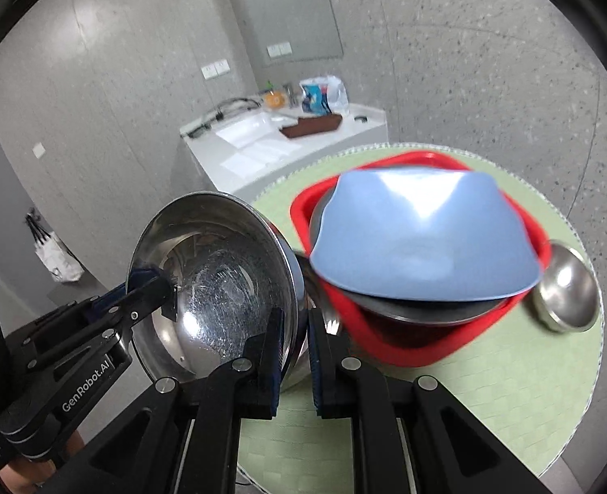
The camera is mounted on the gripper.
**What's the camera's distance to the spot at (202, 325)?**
about 14.9 centimeters

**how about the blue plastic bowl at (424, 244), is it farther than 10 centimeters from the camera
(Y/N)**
Y

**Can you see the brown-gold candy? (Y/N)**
N

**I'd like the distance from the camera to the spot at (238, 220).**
about 13.7 centimeters

